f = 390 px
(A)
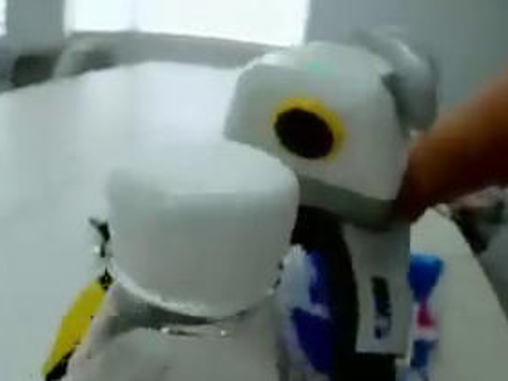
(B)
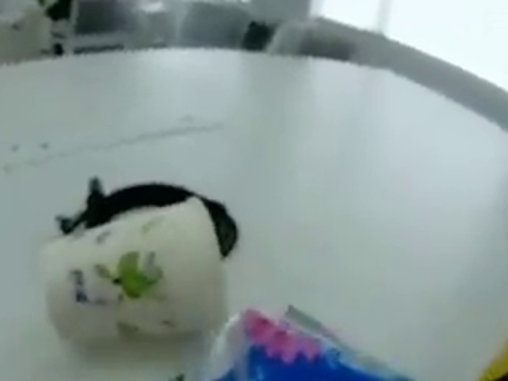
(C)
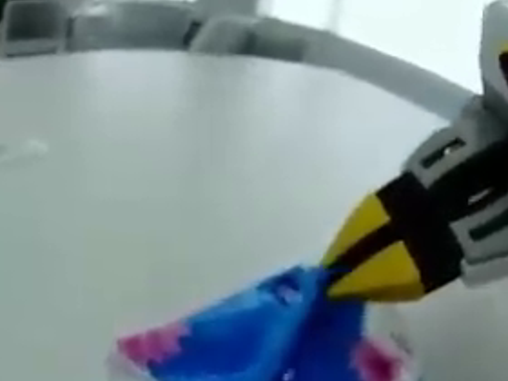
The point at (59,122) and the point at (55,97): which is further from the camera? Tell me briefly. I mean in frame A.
That's the point at (55,97).

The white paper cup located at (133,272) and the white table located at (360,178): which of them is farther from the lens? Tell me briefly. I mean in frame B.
It would be the white table.

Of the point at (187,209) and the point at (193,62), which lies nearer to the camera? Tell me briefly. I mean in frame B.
The closer one is the point at (187,209).

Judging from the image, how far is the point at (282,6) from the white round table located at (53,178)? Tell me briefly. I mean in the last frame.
That's roughly 2635 mm.

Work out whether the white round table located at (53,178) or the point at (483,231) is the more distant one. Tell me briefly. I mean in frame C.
That's the white round table located at (53,178).

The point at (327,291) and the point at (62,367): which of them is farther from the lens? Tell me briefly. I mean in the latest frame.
The point at (327,291).

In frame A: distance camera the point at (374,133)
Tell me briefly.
Roughly 128 mm from the viewpoint.

